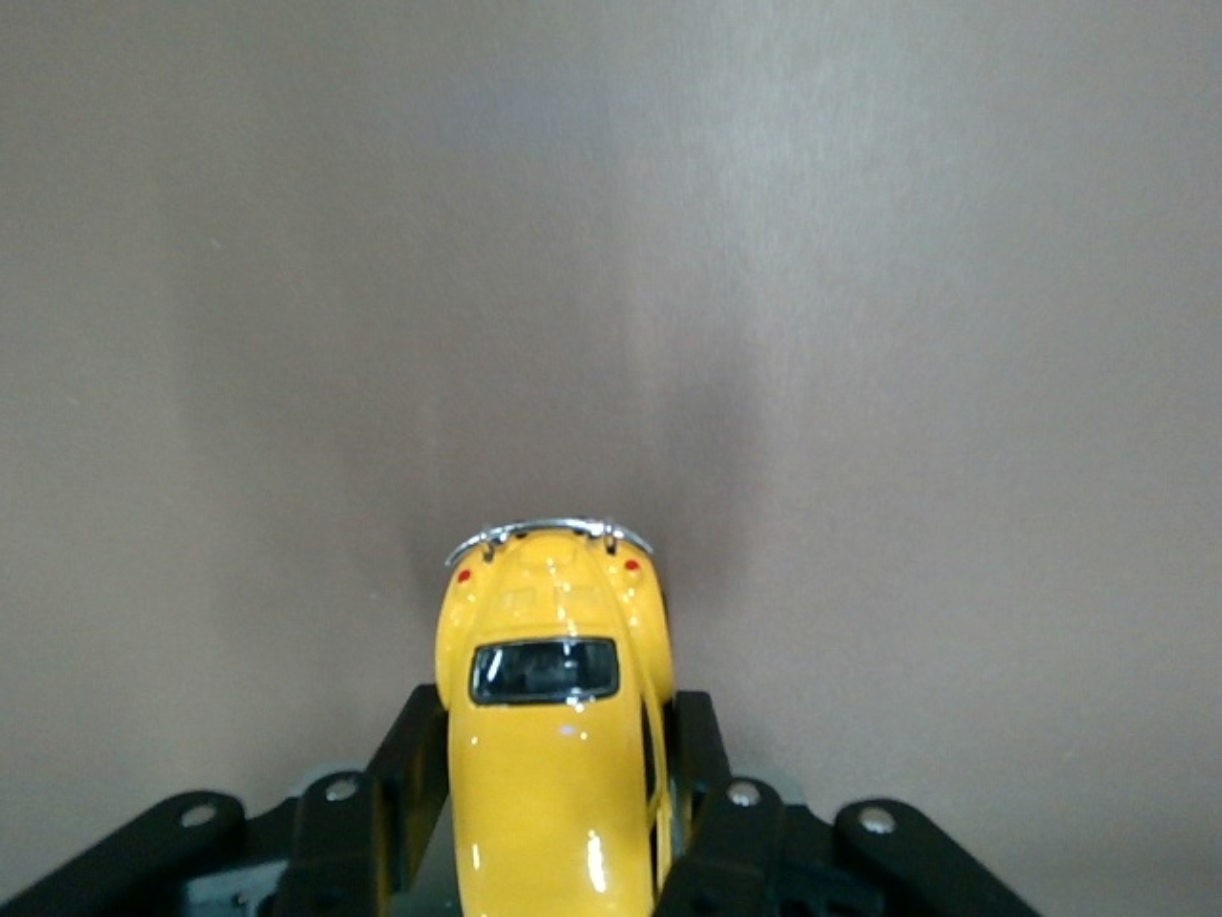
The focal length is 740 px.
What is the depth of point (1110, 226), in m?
0.166
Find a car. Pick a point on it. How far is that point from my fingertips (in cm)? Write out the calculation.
Where the fingertips would meet: pixel (567, 730), depth: about 16.4 cm
Car: pixel (554, 635), depth: about 14.0 cm
Forward = object depth - fingertip depth = 14.0 - 16.4 = -2.4 cm
Right of the fingertips: about -0.1 cm
Down from the fingertips: about -2.7 cm
Straight-line distance = sqrt(forward^2 + right^2 + down^2) = sqrt((-2.4)^2 + (-0.1)^2 + (-2.7)^2) = 3.6 cm
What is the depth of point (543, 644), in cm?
14.0
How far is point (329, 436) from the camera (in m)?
0.180
